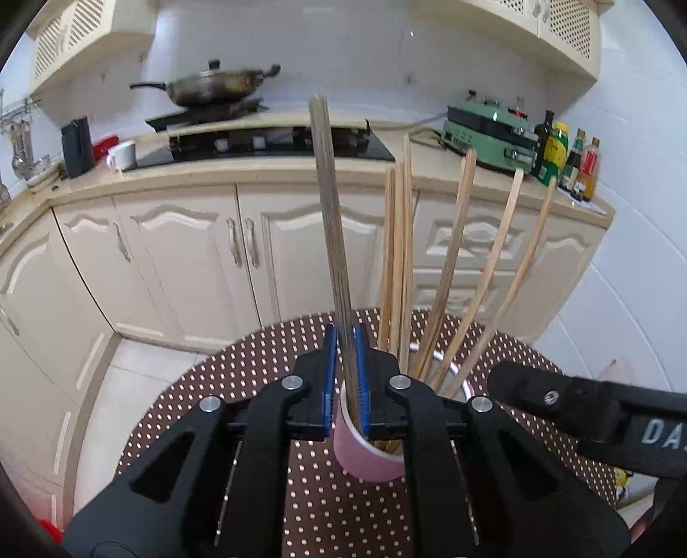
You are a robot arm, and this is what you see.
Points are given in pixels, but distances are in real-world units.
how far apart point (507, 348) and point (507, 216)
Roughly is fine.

I get 217mm.

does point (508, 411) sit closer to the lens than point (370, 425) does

No.

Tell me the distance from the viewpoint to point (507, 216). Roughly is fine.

Looks like 148mm.

